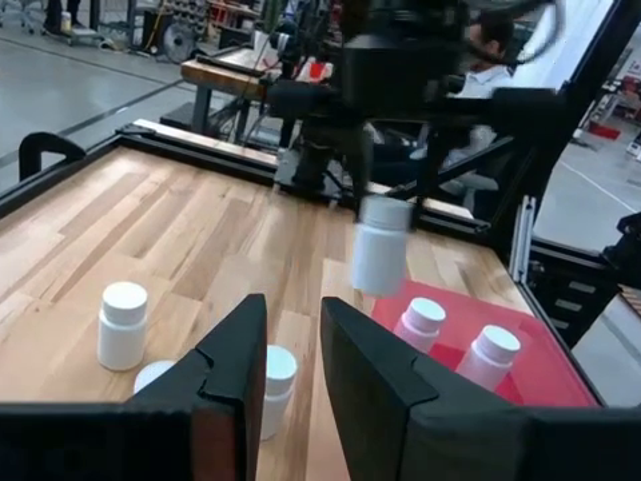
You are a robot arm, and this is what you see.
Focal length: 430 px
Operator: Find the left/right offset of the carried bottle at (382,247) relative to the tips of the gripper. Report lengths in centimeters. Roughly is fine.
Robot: 8 centimeters right or so.
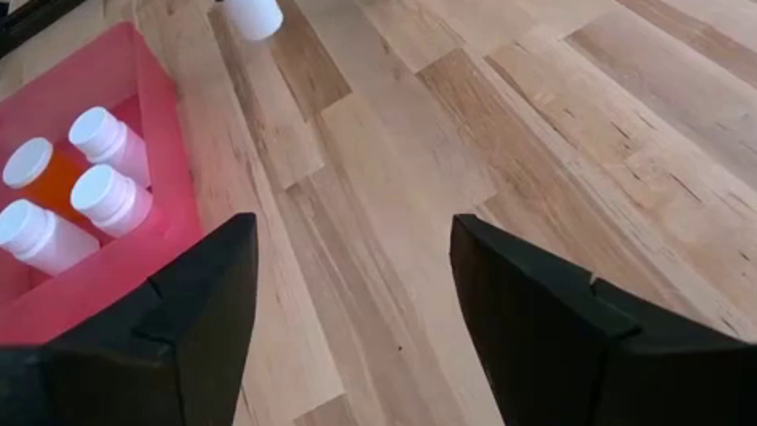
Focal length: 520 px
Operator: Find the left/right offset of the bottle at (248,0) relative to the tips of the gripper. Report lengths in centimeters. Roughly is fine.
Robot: 6 centimeters left or so.
